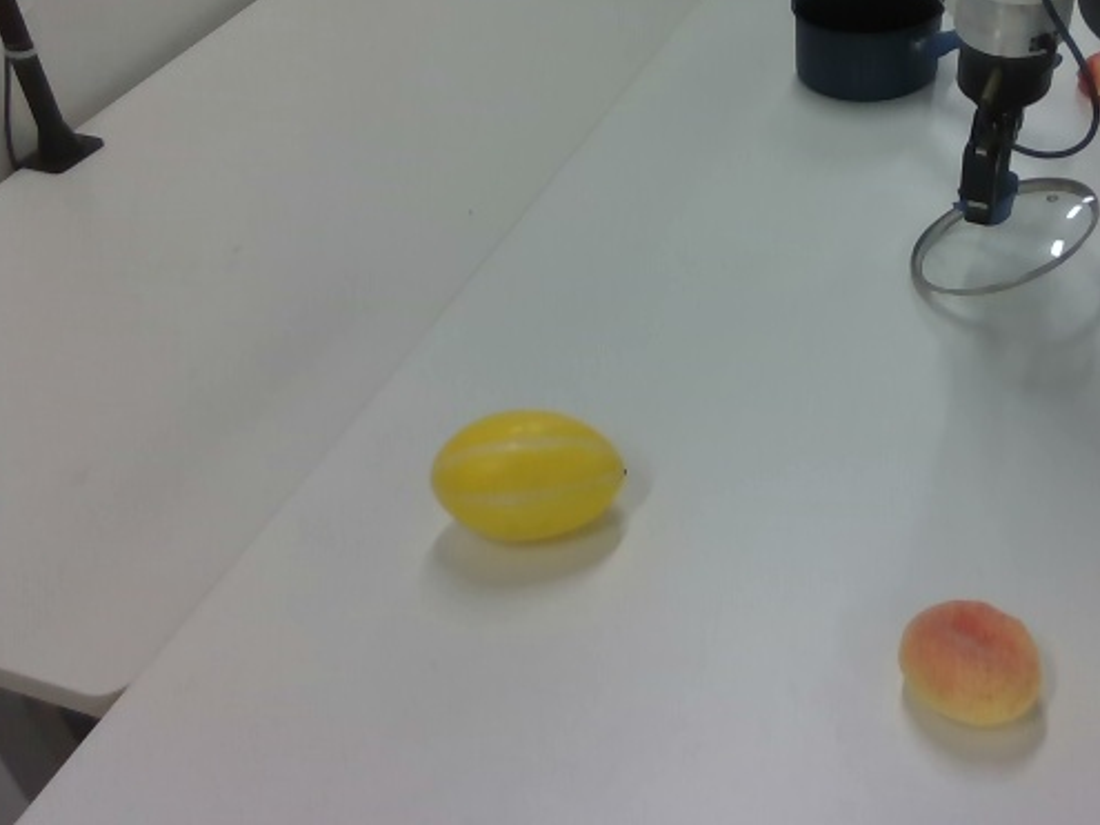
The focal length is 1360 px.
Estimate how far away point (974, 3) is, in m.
1.02
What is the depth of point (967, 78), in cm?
107.7
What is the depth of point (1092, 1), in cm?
91.1
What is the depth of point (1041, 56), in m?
1.05
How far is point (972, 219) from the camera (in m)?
1.16
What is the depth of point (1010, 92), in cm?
106.1
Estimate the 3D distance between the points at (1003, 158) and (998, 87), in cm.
7.5
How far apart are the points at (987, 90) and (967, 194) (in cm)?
9.3
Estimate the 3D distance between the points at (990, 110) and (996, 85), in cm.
2.5
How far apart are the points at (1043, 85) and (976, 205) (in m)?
0.12
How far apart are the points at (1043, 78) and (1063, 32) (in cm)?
4.4
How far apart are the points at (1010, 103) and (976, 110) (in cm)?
4.6
